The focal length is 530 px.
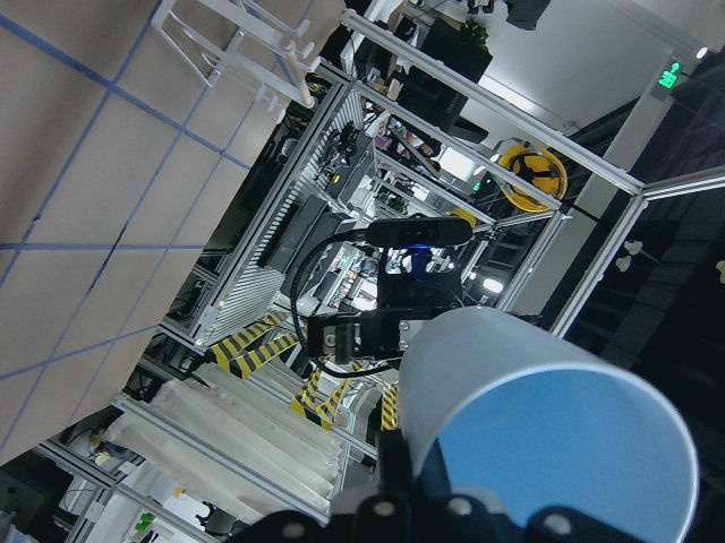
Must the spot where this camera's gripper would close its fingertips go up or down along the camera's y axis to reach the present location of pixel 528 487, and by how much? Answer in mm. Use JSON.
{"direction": "down", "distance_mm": 24}

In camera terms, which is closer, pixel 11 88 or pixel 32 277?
pixel 11 88

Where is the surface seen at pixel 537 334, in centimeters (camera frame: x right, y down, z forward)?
(5.5, 2.0, 16.9)

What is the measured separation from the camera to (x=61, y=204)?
0.735 meters

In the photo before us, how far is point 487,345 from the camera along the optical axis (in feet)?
0.525

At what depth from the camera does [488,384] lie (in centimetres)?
13.5

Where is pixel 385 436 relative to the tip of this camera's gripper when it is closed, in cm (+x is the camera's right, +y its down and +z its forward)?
(-0.7, -1.0, -0.6)

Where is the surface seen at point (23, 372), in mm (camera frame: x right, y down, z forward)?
(-572, 166, 876)

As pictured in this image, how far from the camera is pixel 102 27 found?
62.2cm

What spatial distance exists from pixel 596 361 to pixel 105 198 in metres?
0.842

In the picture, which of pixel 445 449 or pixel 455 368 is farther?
pixel 445 449

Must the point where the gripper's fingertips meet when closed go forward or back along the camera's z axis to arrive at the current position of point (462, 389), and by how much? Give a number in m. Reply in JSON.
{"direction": "back", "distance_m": 0.022}

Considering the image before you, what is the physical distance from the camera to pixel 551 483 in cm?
19.5

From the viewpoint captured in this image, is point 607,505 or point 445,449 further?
point 445,449

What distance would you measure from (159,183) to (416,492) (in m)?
0.936

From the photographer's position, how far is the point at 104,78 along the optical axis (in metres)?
0.672

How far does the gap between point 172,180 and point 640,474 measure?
3.160ft

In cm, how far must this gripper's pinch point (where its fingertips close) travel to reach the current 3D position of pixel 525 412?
7.2

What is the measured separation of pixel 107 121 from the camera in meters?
0.724

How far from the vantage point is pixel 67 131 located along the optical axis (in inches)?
26.19

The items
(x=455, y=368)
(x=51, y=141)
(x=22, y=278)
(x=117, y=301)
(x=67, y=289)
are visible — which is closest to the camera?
(x=455, y=368)

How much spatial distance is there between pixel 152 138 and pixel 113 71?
180 mm

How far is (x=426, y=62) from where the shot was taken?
148.1 cm

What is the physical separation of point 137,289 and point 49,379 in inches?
9.28

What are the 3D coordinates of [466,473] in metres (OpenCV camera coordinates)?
(0.039, 0.078, 0.205)

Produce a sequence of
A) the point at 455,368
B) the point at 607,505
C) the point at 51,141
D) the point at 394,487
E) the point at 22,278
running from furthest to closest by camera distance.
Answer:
the point at 22,278 > the point at 51,141 > the point at 607,505 > the point at 455,368 > the point at 394,487

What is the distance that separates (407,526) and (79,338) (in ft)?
3.407
